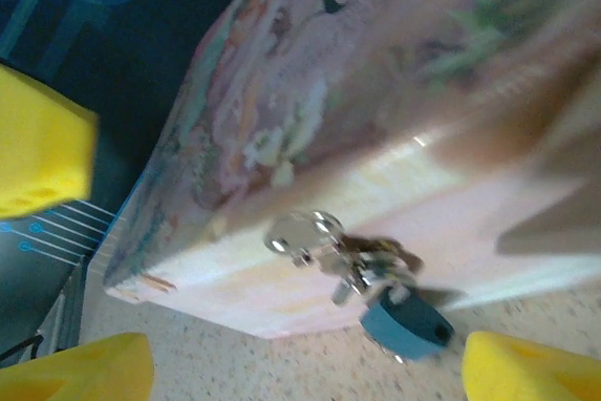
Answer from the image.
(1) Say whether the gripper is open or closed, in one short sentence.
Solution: The gripper is open.
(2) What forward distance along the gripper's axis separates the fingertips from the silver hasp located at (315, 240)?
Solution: About 16 mm.
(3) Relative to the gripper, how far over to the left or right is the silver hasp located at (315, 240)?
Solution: Right: 2 mm.
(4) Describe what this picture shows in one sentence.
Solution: A pastel, floral-patterned box with a silver metal latch and a small teal padlock-like object hanging from it sits on a speckled surface, with yellow gripper fingers at the edges of the view.
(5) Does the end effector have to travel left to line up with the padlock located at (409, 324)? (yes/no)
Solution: No.
